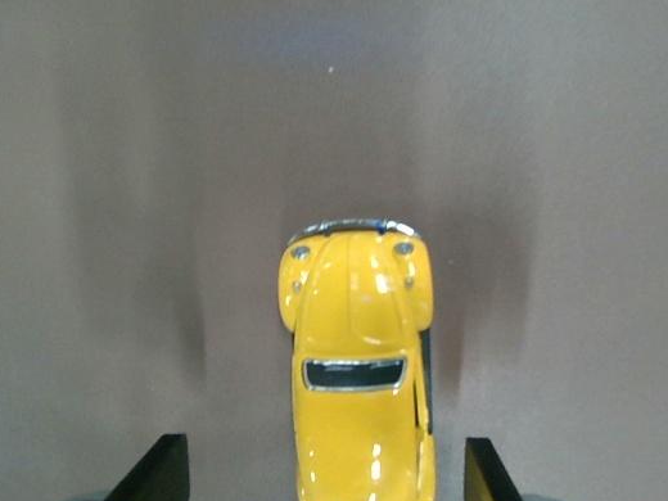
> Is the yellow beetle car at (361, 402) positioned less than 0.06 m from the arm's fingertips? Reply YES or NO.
YES.
